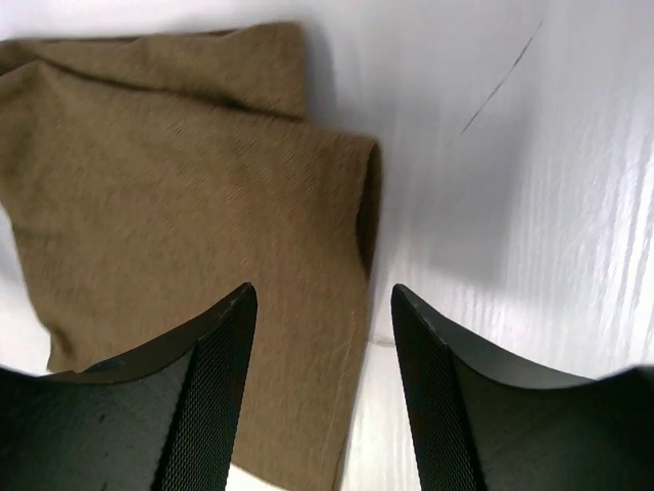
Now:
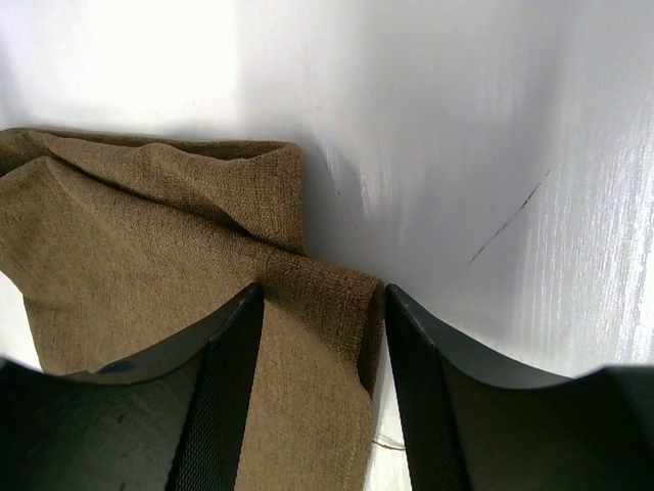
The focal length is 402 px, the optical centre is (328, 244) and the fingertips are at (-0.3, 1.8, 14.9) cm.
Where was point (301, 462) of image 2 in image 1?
[295, 371]
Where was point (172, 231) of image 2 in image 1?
[171, 114]
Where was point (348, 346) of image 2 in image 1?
[347, 218]
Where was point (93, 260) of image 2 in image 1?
[87, 178]
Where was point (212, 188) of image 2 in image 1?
[212, 62]
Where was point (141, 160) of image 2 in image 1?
[139, 50]
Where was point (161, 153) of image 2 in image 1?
[160, 40]
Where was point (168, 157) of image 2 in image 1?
[167, 41]
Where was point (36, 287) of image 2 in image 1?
[26, 212]
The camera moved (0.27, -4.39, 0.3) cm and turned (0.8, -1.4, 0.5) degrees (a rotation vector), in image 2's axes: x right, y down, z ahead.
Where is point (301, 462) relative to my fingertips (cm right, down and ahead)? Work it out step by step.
Same point in image 1: (295, 371)
Lens distortion: small
With the camera's turn undone = (295, 371) rotated by (-0.8, 1.4, -0.5) degrees = (306, 377)
Disparity in y = 377 - 462 = -85 px
Pixels from centre = 377 - 244 = 133 px
Depth = (focal length · move down - pixels from centre · move ahead) / disparity = (402 · (-4.39) - 133 · 0.3) / (-85) = (-1764.78 - 39.9) / (-85) = -1804.68 / (-85) = 21.2 cm
Right of the camera = (x - centre x) · depth / focal length = (301 - 328) · 21.2 / 402 = -1.4 cm
Down from the camera = (y - centre y) · depth / focal length = (462 - 244) · 21.2 / 402 = 11.5 cm
Offset = (right, down, depth) - fingertips = (-1.4, 11.5, 21.2) - (-0.3, 1.8, 14.9) = (-1.1, 9.7, 6.3) cm
Between the fingers? no
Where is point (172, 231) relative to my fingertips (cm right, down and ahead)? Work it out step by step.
Same point in image 1: (171, 114)
Lens distortion: small
With the camera's turn undone = (171, 114) rotated by (-0.8, 1.4, -0.5) degrees = (182, 123)
Disparity in y = 123 - 231 = -108 px
Pixels from centre = 123 - 244 = -121 px
Depth = (focal length · move down - pixels from centre · move ahead) / disparity = (402 · (-4.39) - (-121) · 0.3) / (-108) = (-1764.78 - (-36.3)) / (-108) = -1728.48 / (-108) = 16.0 cm
Right of the camera = (x - centre x) · depth / focal length = (172 - 328) · 16.0 / 402 = -6.2 cm
Down from the camera = (y - centre y) · depth / focal length = (231 - 244) · 16.0 / 402 = -0.5 cm
Offset = (right, down, depth) - fingertips = (-6.2, -0.5, 16.0) - (-0.3, 1.8, 14.9) = (-5.9, -2.3, 1.1) cm
Between the fingers? no
